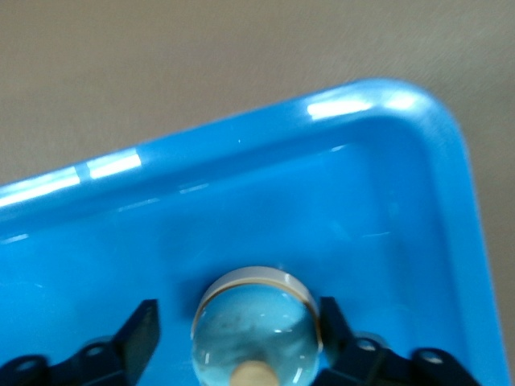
The light-blue domed bell located at 256,330 sits 1.8in from the gripper's fingertips.
